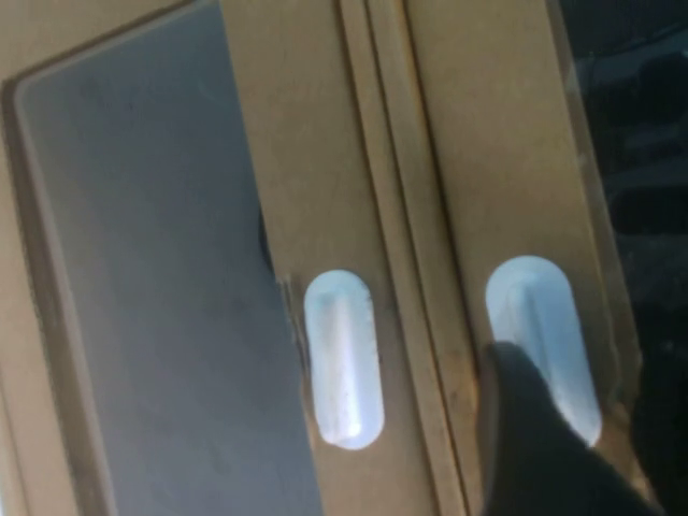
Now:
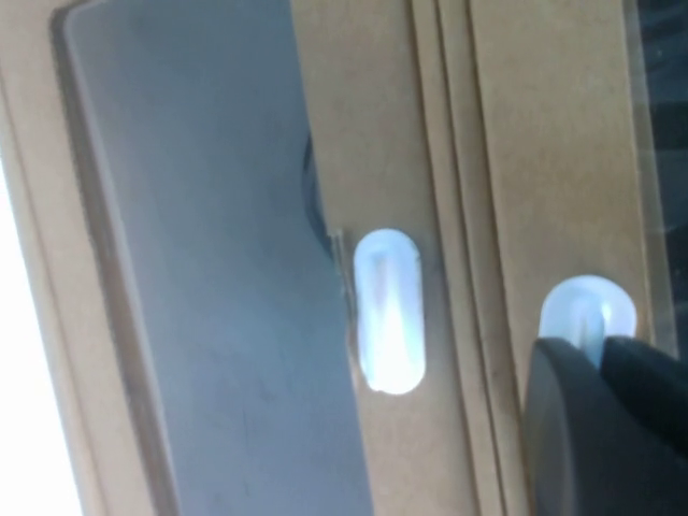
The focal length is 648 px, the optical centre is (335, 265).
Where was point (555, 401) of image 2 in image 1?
on the gripper
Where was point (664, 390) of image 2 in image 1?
on the gripper
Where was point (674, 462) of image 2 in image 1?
on the gripper
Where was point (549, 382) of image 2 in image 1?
on the gripper
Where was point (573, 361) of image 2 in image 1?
on the gripper
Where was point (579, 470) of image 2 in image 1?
on the gripper
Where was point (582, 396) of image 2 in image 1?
on the gripper
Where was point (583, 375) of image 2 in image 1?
on the gripper
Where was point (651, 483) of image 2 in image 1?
on the gripper
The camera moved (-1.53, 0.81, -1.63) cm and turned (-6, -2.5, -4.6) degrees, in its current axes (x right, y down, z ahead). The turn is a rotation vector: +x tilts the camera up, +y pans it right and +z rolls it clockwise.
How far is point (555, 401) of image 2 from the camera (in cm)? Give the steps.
Same point in image 1: it moves with the camera, so can't triangulate
Depth ≈ 10.0 cm
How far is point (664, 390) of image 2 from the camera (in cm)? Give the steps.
Same point in image 1: it moves with the camera, so can't triangulate
Depth ≈ 9.3 cm
